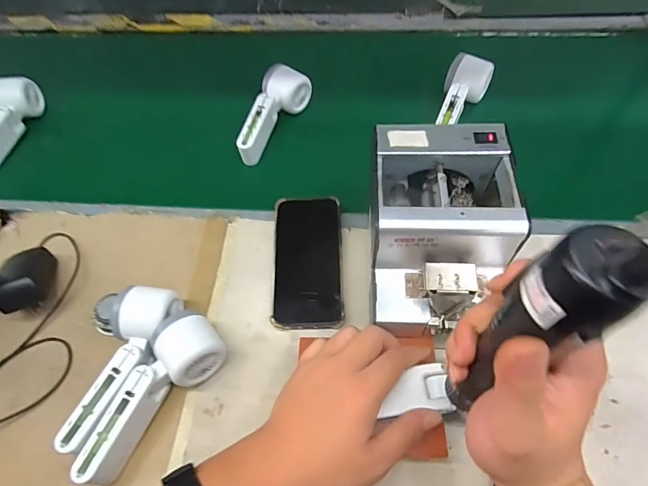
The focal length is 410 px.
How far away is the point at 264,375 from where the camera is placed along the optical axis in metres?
0.425

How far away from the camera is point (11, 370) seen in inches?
17.62

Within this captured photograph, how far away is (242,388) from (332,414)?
0.469 feet

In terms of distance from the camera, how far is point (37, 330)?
0.464 meters

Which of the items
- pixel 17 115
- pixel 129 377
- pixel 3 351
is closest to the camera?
pixel 129 377

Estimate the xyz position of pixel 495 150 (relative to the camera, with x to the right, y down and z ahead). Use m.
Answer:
(0.157, -0.085, 0.376)

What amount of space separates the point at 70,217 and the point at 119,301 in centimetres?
19.6

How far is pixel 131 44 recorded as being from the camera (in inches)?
31.87

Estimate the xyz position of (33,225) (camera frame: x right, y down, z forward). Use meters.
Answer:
(-0.379, -0.023, 0.537)

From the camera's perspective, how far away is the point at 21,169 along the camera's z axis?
0.661 m

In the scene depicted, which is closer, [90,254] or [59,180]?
[90,254]

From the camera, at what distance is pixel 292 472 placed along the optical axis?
287 mm

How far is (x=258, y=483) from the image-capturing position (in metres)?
0.280

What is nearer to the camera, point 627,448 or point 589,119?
point 627,448

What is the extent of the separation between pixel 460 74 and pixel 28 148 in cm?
69.2

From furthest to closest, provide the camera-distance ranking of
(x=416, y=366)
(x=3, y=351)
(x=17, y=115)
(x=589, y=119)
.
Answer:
(x=589, y=119)
(x=17, y=115)
(x=3, y=351)
(x=416, y=366)

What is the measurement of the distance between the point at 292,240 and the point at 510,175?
242 mm

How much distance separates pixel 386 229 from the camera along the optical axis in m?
0.342

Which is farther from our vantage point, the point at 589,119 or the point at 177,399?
the point at 589,119

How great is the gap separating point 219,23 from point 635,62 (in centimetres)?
88.5

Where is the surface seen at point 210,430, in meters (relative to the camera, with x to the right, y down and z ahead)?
(-0.110, 0.182, 0.397)

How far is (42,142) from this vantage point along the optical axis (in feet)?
2.234

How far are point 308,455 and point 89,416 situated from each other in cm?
21.9
